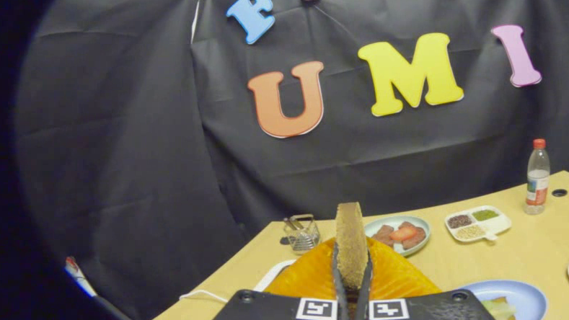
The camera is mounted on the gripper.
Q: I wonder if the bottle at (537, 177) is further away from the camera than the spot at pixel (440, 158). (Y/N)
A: N
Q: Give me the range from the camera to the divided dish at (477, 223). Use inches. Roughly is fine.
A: Approximately 17 inches.
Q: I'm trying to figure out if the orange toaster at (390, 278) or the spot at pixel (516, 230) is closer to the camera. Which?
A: Closer: the orange toaster at (390, 278)
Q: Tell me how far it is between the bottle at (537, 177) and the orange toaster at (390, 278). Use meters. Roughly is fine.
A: About 0.59 meters, straight-line.
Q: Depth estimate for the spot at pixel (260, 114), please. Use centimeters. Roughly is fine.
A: Looks like 93 centimeters.
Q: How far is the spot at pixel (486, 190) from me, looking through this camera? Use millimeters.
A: Roughly 643 millimeters from the viewpoint.
